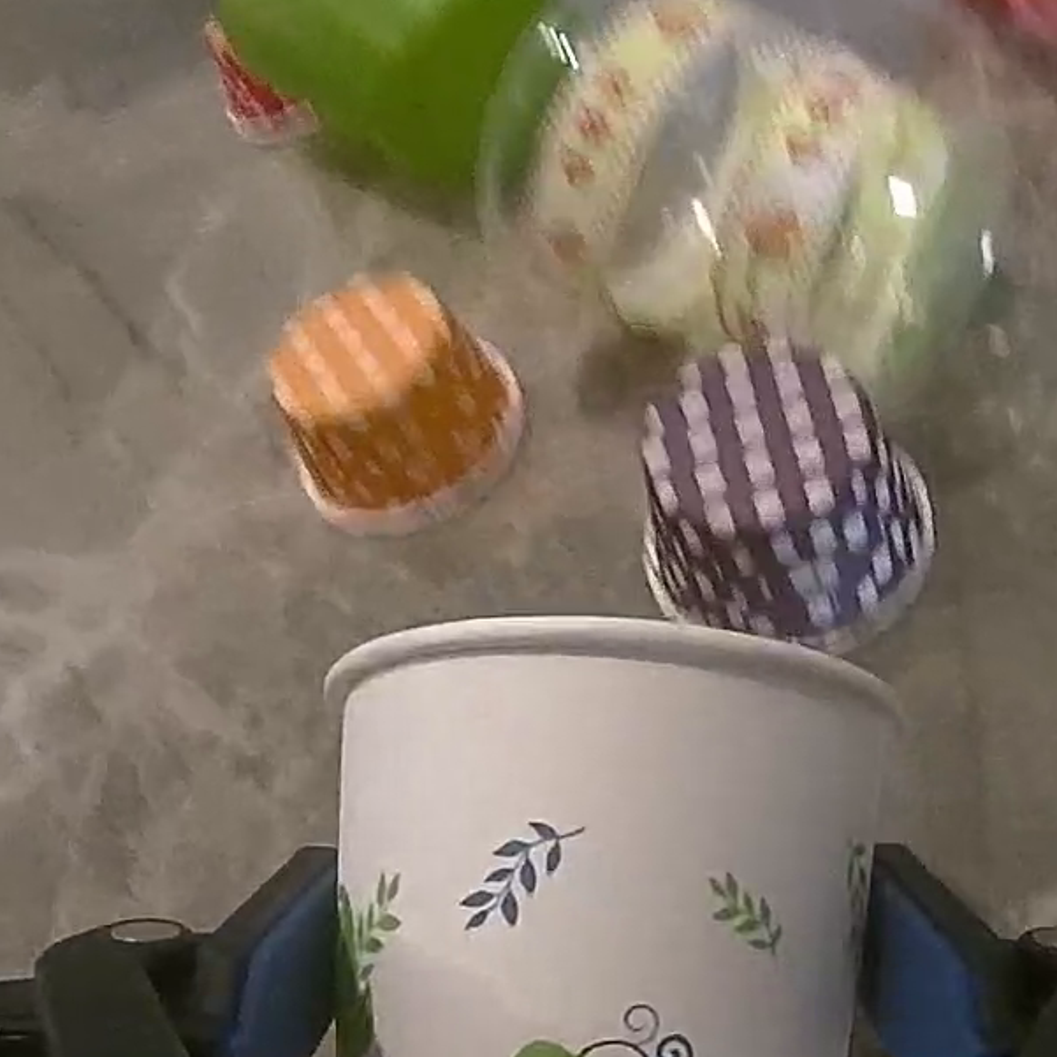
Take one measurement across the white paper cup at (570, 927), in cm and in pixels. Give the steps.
Real size ≈ 4.8 cm
Edges: (340, 927), (859, 927)
Size in the image = 859 − 340 = 519 px
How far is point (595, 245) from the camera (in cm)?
22.2
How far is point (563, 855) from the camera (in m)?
0.107
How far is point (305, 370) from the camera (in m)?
0.250
